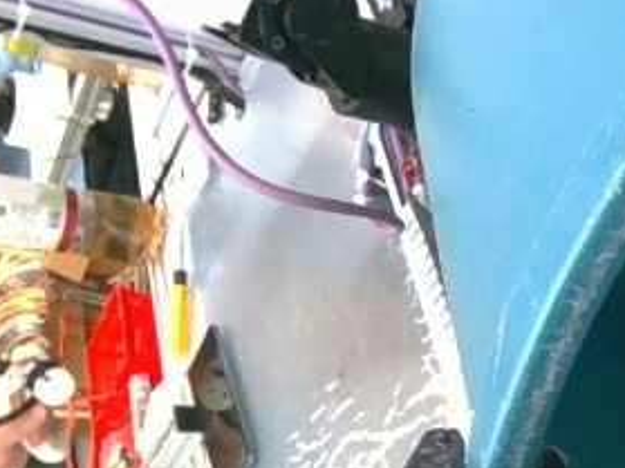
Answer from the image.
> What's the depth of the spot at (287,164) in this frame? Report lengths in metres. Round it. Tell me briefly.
That's 0.88 metres.
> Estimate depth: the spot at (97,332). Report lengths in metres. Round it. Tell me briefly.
That's 3.80 metres.
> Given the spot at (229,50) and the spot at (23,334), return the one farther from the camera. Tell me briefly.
The spot at (23,334) is further away.
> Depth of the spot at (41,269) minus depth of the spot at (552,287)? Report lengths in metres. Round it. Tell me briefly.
About 3.73 metres further away.
